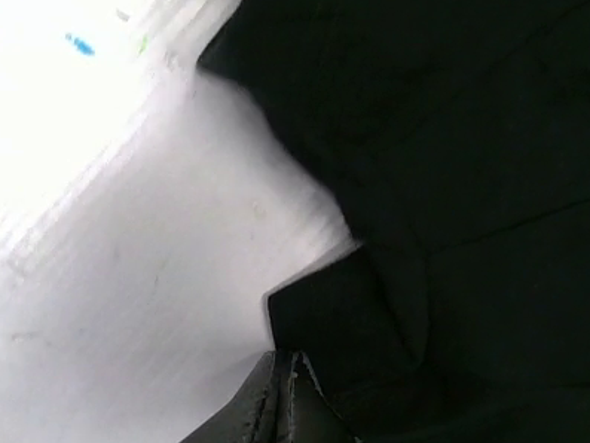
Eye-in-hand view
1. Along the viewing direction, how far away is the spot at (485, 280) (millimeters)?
Roughly 149 mm from the viewpoint.
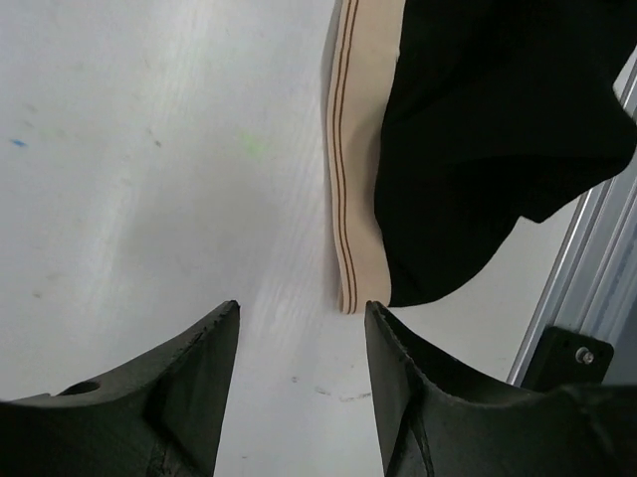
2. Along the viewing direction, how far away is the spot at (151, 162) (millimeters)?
Roughly 213 mm from the viewpoint.
